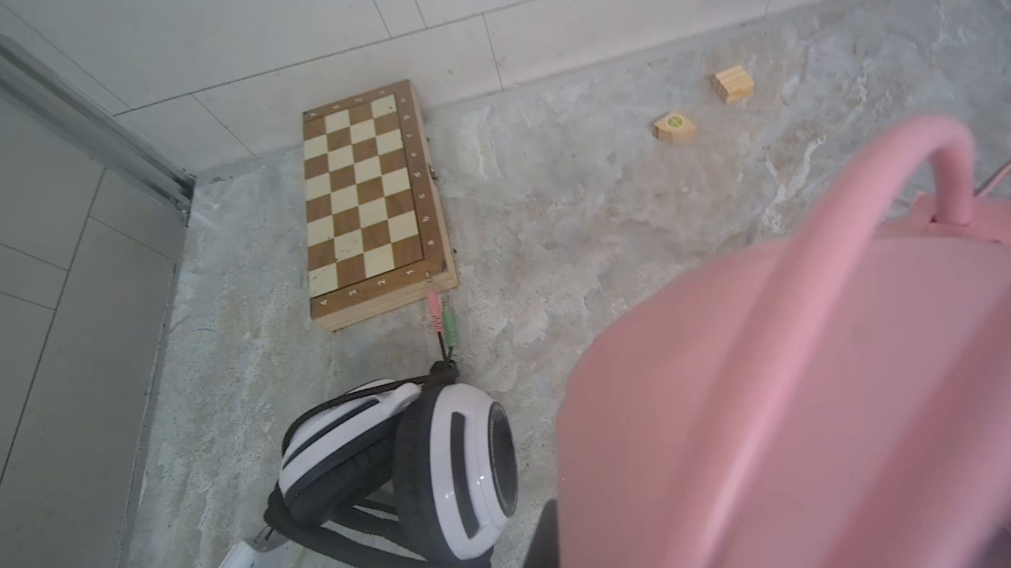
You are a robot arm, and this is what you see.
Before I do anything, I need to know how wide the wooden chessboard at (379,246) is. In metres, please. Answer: 0.124 metres
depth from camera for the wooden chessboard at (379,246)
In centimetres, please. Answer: 37.0 centimetres
